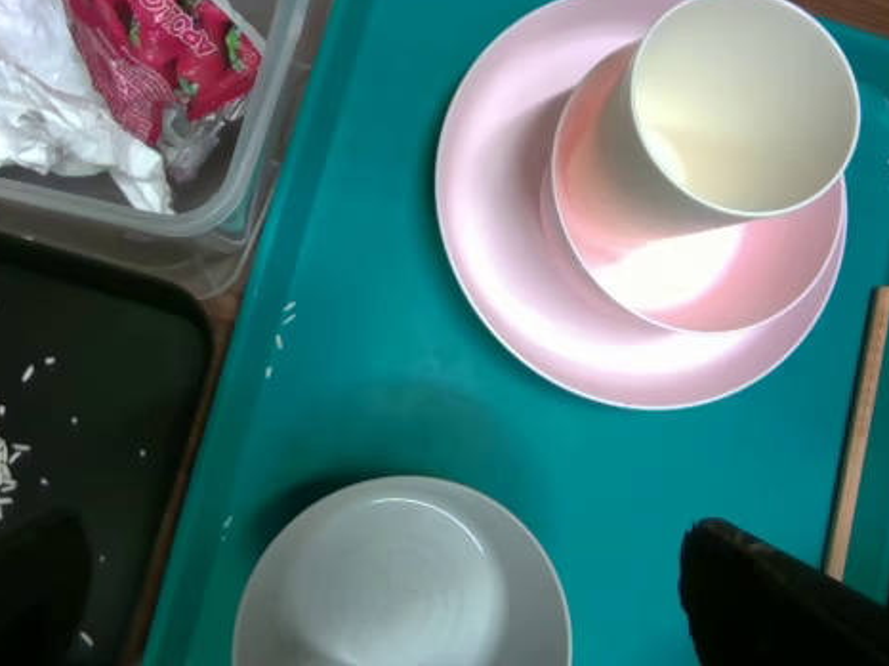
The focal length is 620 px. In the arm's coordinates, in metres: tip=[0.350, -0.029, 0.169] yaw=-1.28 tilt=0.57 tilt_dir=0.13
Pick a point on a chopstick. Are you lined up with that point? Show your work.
Chopstick: pixel (886, 294)
Going straight down, the gripper lands at: (344, 445)
Gap right in the image: about 0.256 m
Gap up in the image: about 0.072 m
Image right, in the arm's axes = (cos(yaw), sin(yaw)) = (cos(-1.28), sin(-1.28)) = (0.287, -0.958)
Image up, in the arm's axes = (-sin(yaw), cos(yaw)) = (0.958, 0.287)
Move = gap right * image right + gap up * image up = 0.256 * (0.287, -0.958) + 0.072 * (0.958, 0.287) = (0.142, -0.225) m
Target = tip + move = (0.350, -0.029) + (0.142, -0.225) = (0.492, -0.254) m
Distance to move = sqrt(0.142^2 + (-0.225)^2) = 0.266 m
Lined up (within 0.02 m)? 0.266 >= 0.02, so no
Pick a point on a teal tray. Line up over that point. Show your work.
Teal tray: pixel (397, 395)
Going straight down, the gripper lands at: (344, 445)
Gap right in the image: about 0.023 m
Gap up in the image: about 0.021 m
Image right, in the arm's axes = (cos(yaw), sin(yaw)) = (cos(-1.28), sin(-1.28)) = (0.287, -0.958)
Image up, in the arm's axes = (-sin(yaw), cos(yaw)) = (0.958, 0.287)
Move = gap right * image right + gap up * image up = 0.023 * (0.287, -0.958) + 0.021 * (0.958, 0.287) = (0.027, -0.016) m
Target = tip + move = (0.350, -0.029) + (0.027, -0.016) = (0.377, -0.045) m
Distance to move = sqrt(0.027^2 + (-0.016)^2) = 0.031 m
Lined up before the move (within 0.02 m)? 0.031 >= 0.02, so no
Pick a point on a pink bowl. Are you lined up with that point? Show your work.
Pink bowl: pixel (716, 281)
Going straight down, the gripper lands at: (344, 445)
Gap right in the image: about 0.166 m
Gap up in the image: about 0.074 m
Image right, in the arm's axes = (cos(yaw), sin(yaw)) = (cos(-1.28), sin(-1.28)) = (0.287, -0.958)
Image up, in the arm's axes = (-sin(yaw), cos(yaw)) = (0.958, 0.287)
Move = gap right * image right + gap up * image up = 0.166 * (0.287, -0.958) + 0.074 * (0.958, 0.287) = (0.119, -0.138) m
Target = tip + move = (0.350, -0.029) + (0.119, -0.138) = (0.469, -0.167) m
Distance to move = sqrt(0.119^2 + (-0.138)^2) = 0.182 m
Lined up (within 0.02 m)? 0.182 >= 0.02, so no
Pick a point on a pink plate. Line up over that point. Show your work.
Pink plate: pixel (640, 367)
Going straight down, the gripper lands at: (344, 445)
Gap right in the image: about 0.128 m
Gap up in the image: about 0.035 m
Image right, in the arm's axes = (cos(yaw), sin(yaw)) = (cos(-1.28), sin(-1.28)) = (0.287, -0.958)
Image up, in the arm's axes = (-sin(yaw), cos(yaw)) = (0.958, 0.287)
Move = gap right * image right + gap up * image up = 0.128 * (0.287, -0.958) + 0.035 * (0.958, 0.287) = (0.070, -0.113) m
Target = tip + move = (0.350, -0.029) + (0.070, -0.113) = (0.420, -0.142) m
Distance to move = sqrt(0.070^2 + (-0.113)^2) = 0.133 m
Lined up before the move (within 0.02 m)? 0.133 >= 0.02, so no
